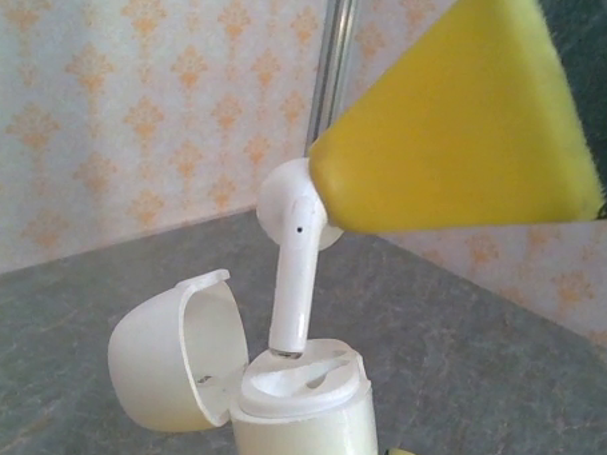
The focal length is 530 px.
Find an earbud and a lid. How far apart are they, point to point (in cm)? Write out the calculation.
Earbud: at (290, 211), depth ~ 8.0 cm
Lid: at (176, 351), depth ~ 6.8 cm
Difference in the image plane ~ 2.5 cm
Depth difference = 8.0 - 6.8 = 1.2 cm
Straight-line distance = sqrt(difference in the image plane**2 + depth difference**2) = sqrt(2.5**2 + 1.2**2) = 2.8 cm
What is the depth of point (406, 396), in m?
0.539
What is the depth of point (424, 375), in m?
0.573
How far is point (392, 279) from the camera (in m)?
0.754
